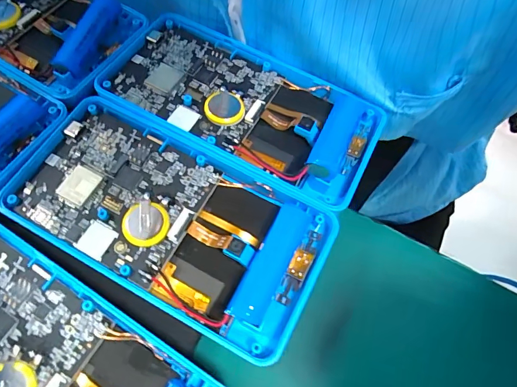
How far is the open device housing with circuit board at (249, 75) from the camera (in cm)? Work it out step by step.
Opposite edges: (124, 46), (367, 162)
Physical size ≈ 13.9 cm
Size in the image = sqrt((367 - 124)^2 + (162 - 46)^2) = 269 px
Focal length ≈ 390 px
Distance from the camera = focal length * physical size / size in the image = 390 * 13.9 / 269 = 20.2 cm
